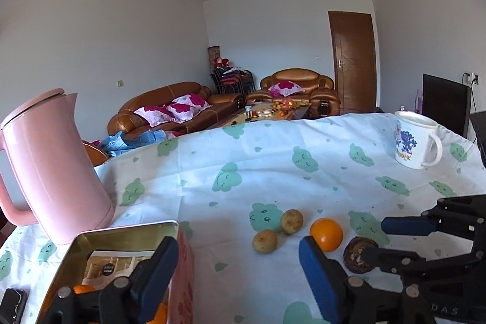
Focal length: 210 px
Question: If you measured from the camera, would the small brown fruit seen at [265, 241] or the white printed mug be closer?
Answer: It looks like the small brown fruit is nearer.

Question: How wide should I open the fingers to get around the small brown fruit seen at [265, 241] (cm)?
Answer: I'd estimate 2.5 cm.

